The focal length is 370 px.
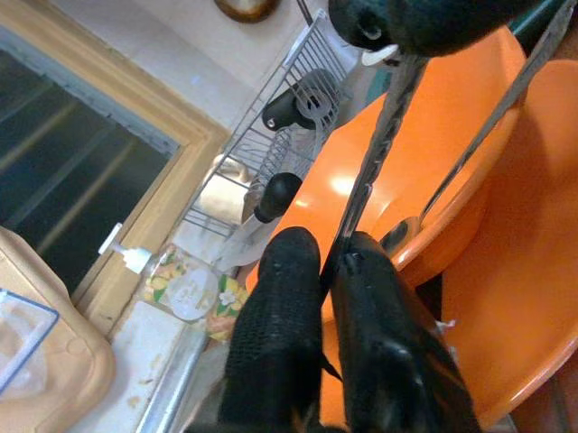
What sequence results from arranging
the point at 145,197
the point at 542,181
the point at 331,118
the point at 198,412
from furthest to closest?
the point at 145,197
the point at 331,118
the point at 198,412
the point at 542,181

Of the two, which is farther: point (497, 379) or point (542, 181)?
point (542, 181)

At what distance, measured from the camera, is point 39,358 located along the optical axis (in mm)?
410

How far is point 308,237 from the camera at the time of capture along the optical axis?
3.48 inches

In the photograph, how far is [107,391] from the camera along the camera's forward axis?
17.60 inches

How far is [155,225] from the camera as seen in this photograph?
585 millimetres

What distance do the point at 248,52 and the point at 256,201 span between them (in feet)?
1.350

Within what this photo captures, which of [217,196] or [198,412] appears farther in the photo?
[217,196]

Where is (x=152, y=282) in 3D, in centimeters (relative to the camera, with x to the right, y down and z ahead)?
(-16.0, 7.6, 41.7)

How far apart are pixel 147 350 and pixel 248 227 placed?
0.215 m

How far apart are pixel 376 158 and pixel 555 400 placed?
0.115 meters

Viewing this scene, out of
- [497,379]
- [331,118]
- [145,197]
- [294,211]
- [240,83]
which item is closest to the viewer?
[497,379]

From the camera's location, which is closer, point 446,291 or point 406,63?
point 406,63

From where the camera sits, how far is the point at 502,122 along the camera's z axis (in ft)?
0.366

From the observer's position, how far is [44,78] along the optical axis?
0.665 m

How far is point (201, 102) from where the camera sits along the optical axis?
75.2 centimetres

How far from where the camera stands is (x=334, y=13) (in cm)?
7.4

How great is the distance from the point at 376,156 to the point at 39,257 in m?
0.556

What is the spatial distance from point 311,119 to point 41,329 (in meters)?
0.419

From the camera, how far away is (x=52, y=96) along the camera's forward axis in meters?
0.664

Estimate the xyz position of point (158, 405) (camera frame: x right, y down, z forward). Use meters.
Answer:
(-0.165, 0.234, 0.450)

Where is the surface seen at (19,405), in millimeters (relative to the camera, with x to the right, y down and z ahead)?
(-289, 201, 387)

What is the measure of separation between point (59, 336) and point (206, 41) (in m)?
0.636
